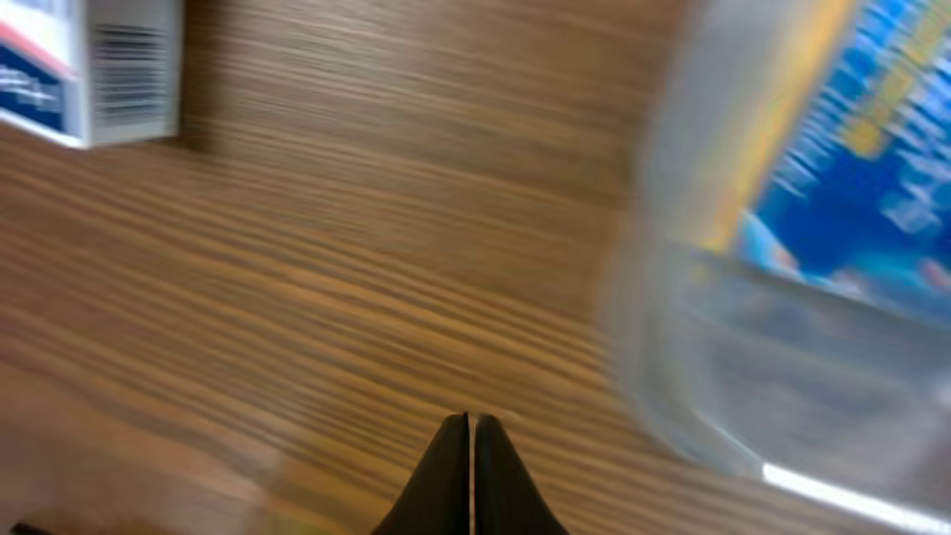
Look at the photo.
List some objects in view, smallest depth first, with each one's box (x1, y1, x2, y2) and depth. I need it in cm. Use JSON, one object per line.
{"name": "white and blue box", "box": [0, 0, 183, 149], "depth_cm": 12.9}
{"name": "blue and yellow packet", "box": [724, 0, 951, 321], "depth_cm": 13.7}
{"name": "clear plastic container", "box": [606, 0, 951, 534], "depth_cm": 15.7}

